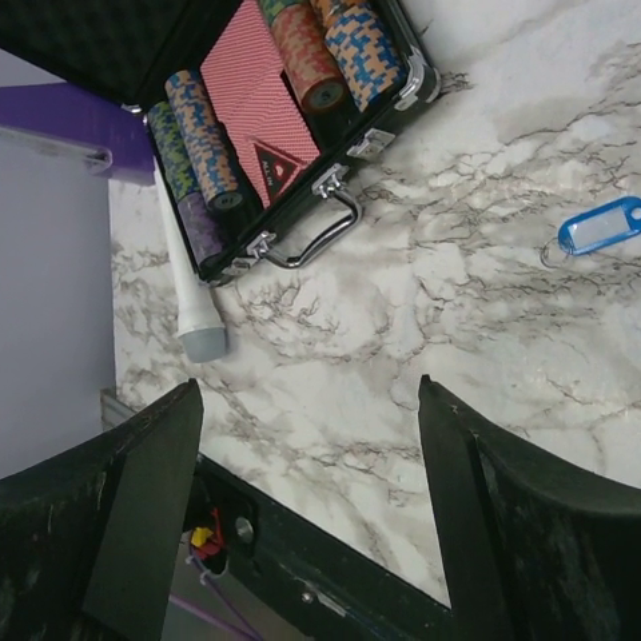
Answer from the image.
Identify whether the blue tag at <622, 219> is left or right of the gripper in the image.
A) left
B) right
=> B) right
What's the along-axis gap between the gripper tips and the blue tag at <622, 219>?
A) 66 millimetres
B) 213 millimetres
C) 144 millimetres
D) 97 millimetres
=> C) 144 millimetres
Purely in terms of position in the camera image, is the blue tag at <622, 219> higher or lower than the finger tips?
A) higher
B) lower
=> A) higher
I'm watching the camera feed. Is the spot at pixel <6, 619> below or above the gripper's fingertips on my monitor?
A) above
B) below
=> B) below
